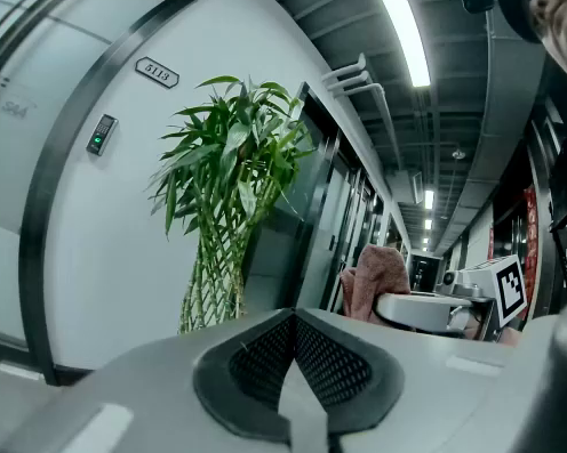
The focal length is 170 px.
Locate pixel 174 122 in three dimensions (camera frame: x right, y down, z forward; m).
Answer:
(-0.582, -0.547, 0.752)

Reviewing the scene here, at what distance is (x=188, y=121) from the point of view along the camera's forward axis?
2.624 feet

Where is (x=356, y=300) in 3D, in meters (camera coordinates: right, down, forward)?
(0.072, 0.075, 0.157)

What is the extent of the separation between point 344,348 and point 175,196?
54.2 centimetres

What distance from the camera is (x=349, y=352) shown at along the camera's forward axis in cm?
5.9

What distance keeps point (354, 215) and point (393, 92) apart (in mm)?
1750

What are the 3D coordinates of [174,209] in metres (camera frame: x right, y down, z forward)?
(-0.320, -0.050, 0.462)

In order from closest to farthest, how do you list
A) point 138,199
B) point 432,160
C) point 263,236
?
point 138,199 < point 263,236 < point 432,160

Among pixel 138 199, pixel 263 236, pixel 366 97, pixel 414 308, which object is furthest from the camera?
pixel 366 97

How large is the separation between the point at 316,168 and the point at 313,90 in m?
0.802

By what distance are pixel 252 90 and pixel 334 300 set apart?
253.3cm

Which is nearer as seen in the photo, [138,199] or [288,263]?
[138,199]

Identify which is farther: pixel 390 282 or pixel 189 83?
pixel 189 83

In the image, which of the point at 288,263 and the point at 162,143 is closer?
the point at 162,143

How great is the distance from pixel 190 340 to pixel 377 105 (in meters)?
2.408

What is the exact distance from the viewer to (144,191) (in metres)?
0.719

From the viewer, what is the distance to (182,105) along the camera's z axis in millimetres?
758

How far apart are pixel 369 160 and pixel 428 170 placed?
1323 millimetres

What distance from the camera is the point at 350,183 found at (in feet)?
7.634

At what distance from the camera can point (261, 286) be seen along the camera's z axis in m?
1.453

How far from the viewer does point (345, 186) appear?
2253 mm

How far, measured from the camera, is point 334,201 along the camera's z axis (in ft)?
6.852

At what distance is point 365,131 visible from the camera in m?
2.324
